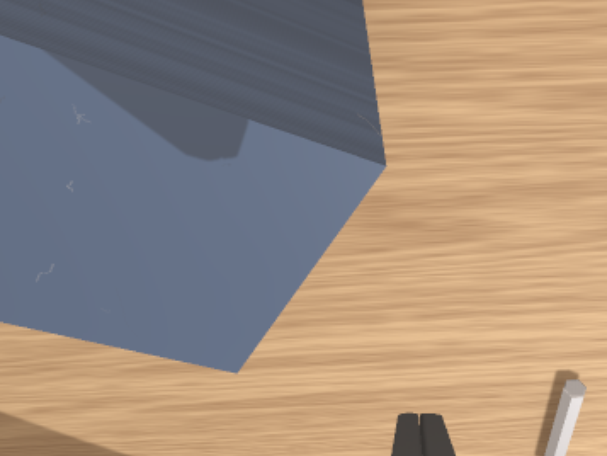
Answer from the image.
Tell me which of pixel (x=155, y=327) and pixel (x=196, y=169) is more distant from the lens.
pixel (x=155, y=327)
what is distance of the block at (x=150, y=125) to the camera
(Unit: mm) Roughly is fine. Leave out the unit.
114
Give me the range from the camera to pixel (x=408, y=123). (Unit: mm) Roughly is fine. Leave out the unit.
188
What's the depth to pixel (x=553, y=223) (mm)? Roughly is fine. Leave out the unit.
214
